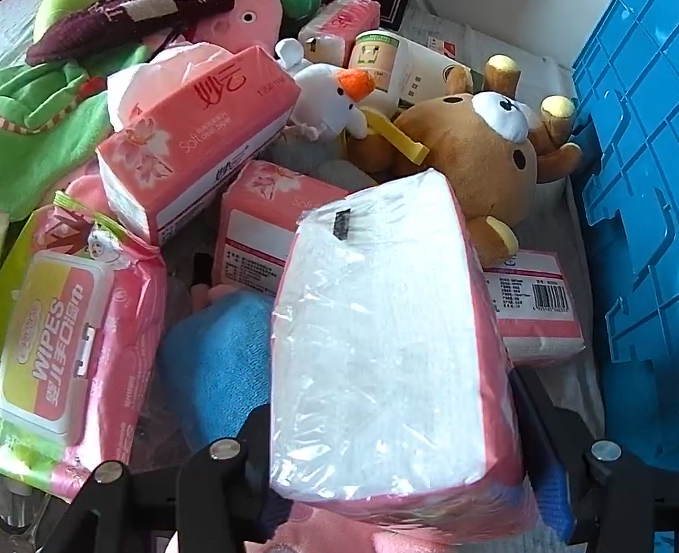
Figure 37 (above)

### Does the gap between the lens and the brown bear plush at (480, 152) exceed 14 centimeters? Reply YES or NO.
YES.

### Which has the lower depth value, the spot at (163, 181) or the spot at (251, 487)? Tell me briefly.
The spot at (251, 487) is closer.

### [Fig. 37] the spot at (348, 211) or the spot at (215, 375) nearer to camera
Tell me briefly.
The spot at (348, 211), I think.

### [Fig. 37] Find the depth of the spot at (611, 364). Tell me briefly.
Estimated at 28.0 centimeters.

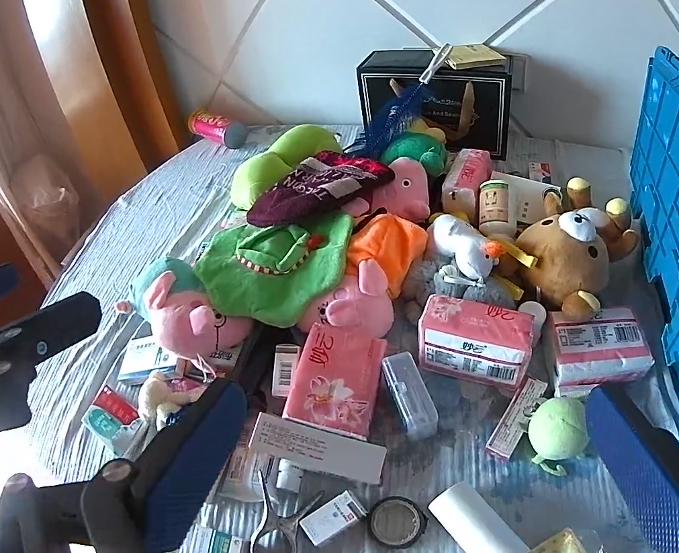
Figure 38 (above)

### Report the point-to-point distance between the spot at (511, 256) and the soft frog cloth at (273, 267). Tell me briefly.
Looks like 29.4 centimeters.

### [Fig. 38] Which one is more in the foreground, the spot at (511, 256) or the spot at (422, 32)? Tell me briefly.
Looks like the spot at (511, 256).

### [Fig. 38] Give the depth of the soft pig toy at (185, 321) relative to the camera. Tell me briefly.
Around 46.4 centimeters.

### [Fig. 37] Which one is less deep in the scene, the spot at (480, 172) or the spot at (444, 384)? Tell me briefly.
It's the spot at (444, 384).

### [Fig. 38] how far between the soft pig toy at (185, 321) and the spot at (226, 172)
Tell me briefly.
50.0 centimeters

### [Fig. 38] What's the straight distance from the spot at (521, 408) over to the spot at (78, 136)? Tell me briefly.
That's roughly 137.2 centimeters.

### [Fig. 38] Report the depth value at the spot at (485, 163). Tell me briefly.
Roughly 59.4 centimeters.

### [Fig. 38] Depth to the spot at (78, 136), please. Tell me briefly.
107.7 centimeters from the camera.

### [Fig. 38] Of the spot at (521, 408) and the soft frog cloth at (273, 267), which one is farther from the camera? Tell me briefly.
That would be the soft frog cloth at (273, 267).

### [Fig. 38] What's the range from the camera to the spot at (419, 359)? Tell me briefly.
The depth is 46.1 centimeters.

